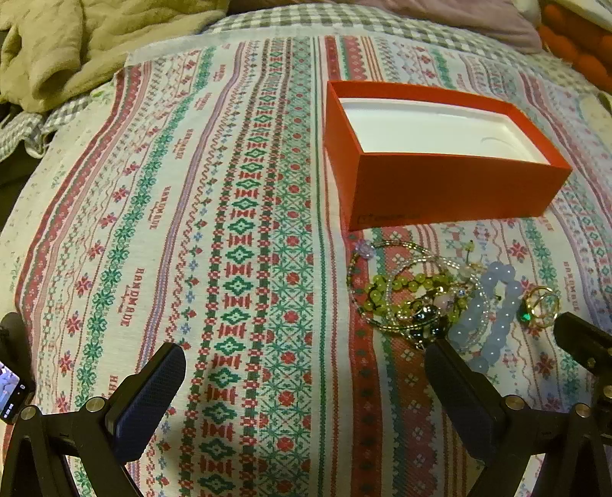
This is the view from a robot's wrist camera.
| sensor-to-red box at (443, 183) distance | 163 mm |
| depth at the jewelry at (428, 294) | 164 mm |
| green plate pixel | not found |
| Distance (the spot at (401, 165), the spot at (532, 193)) | 134 mm |
